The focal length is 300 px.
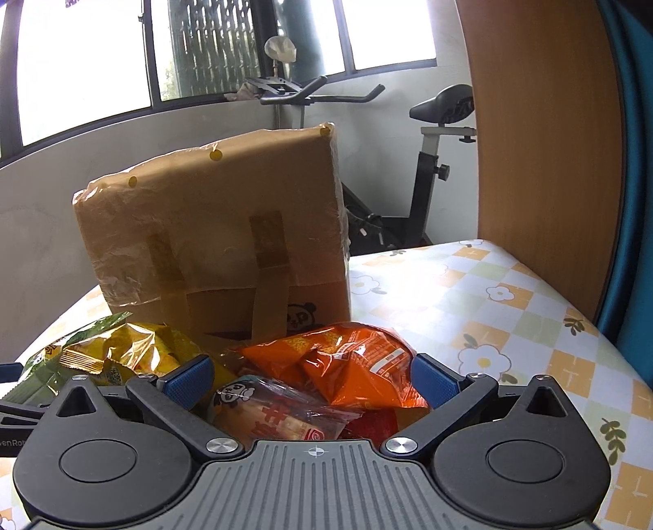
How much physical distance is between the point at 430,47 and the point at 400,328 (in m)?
1.355

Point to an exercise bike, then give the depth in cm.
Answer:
[433,163], 87.8 cm

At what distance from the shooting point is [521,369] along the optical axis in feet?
0.781

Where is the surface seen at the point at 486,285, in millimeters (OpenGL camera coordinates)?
(241, -2, -384)

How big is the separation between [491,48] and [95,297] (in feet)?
3.164

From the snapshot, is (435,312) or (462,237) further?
(462,237)

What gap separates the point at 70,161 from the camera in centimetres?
83.0

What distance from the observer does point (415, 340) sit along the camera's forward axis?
314 millimetres

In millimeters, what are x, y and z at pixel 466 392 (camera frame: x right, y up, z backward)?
(44, -31, -77)

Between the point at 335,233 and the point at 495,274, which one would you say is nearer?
the point at 335,233

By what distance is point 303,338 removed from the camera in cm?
21.9

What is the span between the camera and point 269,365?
0.668ft

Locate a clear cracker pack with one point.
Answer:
(274, 416)

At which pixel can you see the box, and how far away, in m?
[220,237], 0.263 m

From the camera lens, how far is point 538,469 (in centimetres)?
4.0

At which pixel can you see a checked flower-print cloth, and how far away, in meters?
(510, 310), 0.323 meters

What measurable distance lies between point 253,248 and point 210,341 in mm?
96

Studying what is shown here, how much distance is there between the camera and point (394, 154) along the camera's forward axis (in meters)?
1.218

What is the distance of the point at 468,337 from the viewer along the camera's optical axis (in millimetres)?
299

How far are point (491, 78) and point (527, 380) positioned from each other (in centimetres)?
51.1

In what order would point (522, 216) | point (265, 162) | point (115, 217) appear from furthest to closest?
1. point (522, 216)
2. point (115, 217)
3. point (265, 162)

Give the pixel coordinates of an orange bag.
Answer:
(351, 367)

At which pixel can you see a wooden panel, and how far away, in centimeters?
(543, 155), 39.4 centimeters
